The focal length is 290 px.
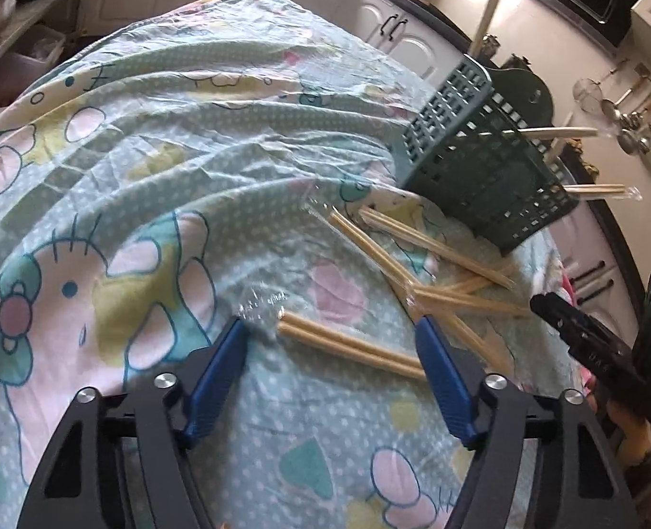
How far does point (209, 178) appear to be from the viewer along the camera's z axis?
0.133 metres

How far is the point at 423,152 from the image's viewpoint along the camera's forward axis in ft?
0.713

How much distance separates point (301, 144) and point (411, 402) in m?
0.177

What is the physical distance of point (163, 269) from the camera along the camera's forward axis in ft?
0.336

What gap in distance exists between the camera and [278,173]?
0.542ft

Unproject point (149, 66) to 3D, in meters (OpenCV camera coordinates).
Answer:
(-0.129, -0.142, 0.149)

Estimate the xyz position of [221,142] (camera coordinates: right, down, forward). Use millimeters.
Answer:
(-62, -72, 157)

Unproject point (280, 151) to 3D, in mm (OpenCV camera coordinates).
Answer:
(-29, -72, 177)

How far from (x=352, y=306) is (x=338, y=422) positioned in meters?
0.059

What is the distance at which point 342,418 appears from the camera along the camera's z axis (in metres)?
0.117

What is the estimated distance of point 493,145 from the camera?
19.0 cm

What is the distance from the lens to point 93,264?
0.089 m

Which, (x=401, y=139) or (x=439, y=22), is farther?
(x=439, y=22)

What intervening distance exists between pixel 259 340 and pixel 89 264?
78 mm

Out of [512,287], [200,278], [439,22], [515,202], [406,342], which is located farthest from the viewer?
[439,22]

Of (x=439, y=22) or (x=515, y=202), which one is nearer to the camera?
(x=515, y=202)

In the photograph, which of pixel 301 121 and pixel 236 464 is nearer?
pixel 236 464

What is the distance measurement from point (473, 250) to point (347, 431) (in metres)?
0.206

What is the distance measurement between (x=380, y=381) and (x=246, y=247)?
0.091 metres

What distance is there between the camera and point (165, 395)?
0.066 meters

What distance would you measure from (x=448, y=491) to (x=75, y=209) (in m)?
0.236

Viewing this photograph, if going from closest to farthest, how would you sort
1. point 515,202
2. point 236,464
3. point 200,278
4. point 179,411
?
point 179,411, point 236,464, point 200,278, point 515,202

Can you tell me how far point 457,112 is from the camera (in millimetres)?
188
